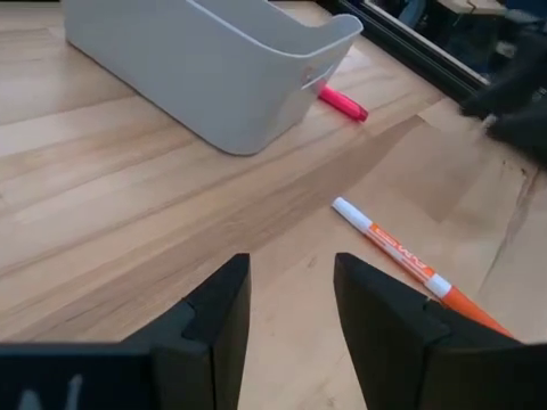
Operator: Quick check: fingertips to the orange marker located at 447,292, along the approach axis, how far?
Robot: Approximately 0.099 metres
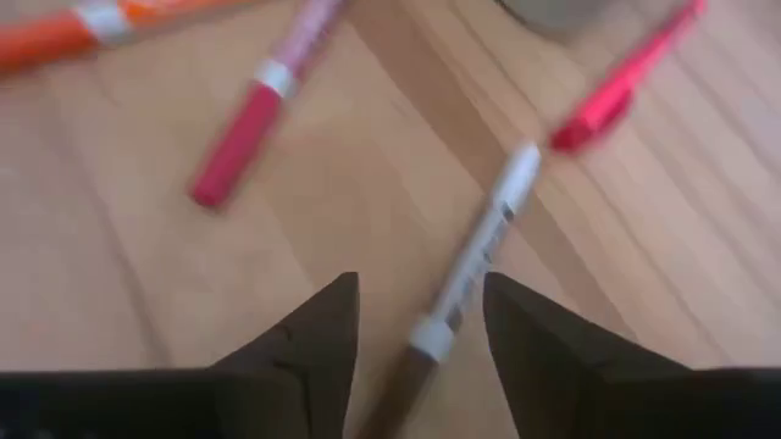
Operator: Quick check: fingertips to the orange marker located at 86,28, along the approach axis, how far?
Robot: Approximately 0.056 metres
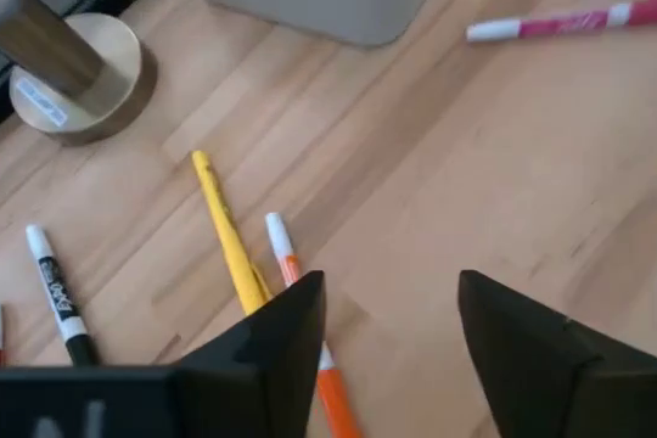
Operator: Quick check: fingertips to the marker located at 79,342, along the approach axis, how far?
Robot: Approximately 0.083 metres
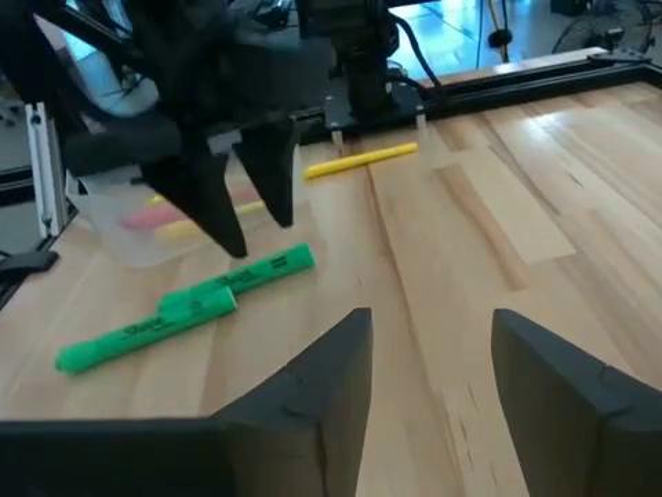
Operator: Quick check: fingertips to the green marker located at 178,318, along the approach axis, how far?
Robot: Approximately 0.182 metres
